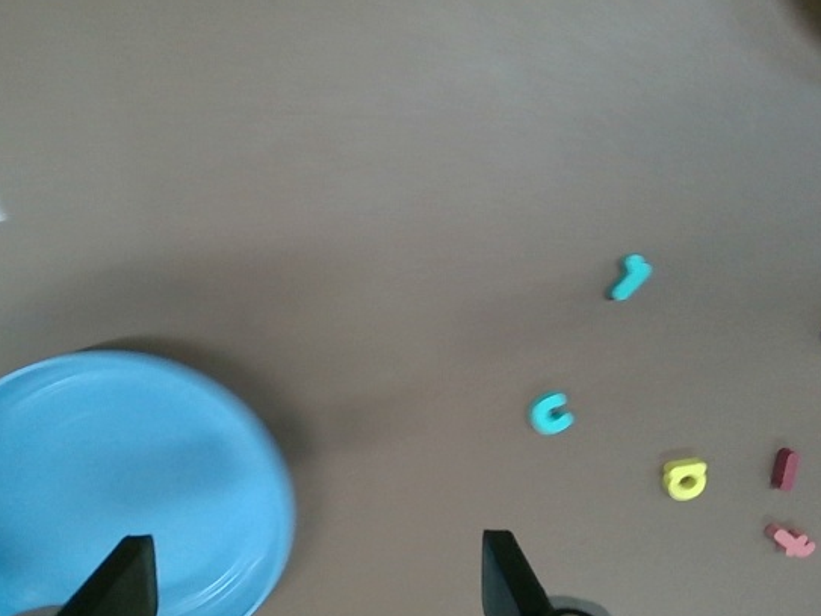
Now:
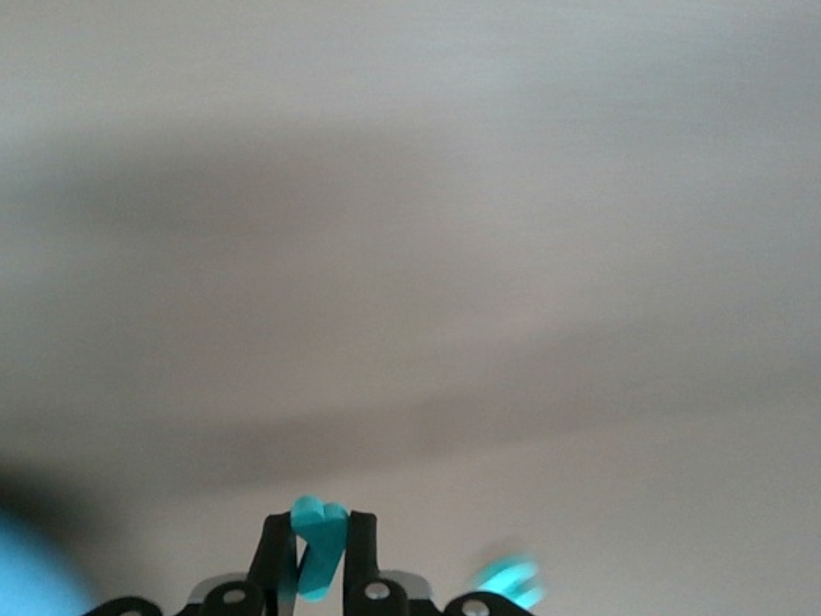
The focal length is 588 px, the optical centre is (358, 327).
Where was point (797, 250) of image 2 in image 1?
[707, 151]
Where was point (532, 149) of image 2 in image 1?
[538, 103]
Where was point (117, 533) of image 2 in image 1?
[291, 389]
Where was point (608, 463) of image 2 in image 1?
[612, 308]
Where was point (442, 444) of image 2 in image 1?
[502, 302]
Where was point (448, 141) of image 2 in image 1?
[488, 103]
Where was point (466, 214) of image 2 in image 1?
[503, 146]
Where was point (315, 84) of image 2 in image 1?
[408, 76]
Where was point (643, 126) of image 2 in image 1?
[601, 83]
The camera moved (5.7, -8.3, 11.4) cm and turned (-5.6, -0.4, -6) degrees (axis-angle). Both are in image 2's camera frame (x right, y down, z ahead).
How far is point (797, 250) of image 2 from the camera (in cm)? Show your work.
Same point in image 1: (707, 151)
Lens distortion: small
Corrected for the turn = (707, 151) rotated by (5.6, 0.4, 6) degrees = (744, 125)
Parallax in y = 125 - 250 = -125 px
Pixels from centre = 125 - 327 = -202 px
Depth = (focal length * move down - pixels from centre * move ahead) / parallax = (588 * (-8.3) - (-202) * 11.4) / (-125) = (-4880.4 - (-2302.8)) / (-125) = -2577.6 / (-125) = 20.6 cm
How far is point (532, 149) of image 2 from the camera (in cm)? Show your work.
Same point in image 1: (538, 103)
Lens distortion: small
Corrected for the turn = (538, 103) rotated by (5.6, 0.4, 6) degrees = (577, 56)
Parallax in y = 56 - 149 = -93 px
Pixels from centre = 56 - 327 = -271 px
Depth = (focal length * move down - pixels from centre * move ahead) / parallax = (588 * (-8.3) - (-271) * 11.4) / (-93) = (-4880.4 - (-3089.4)) / (-93) = -1791 / (-93) = 19.3 cm
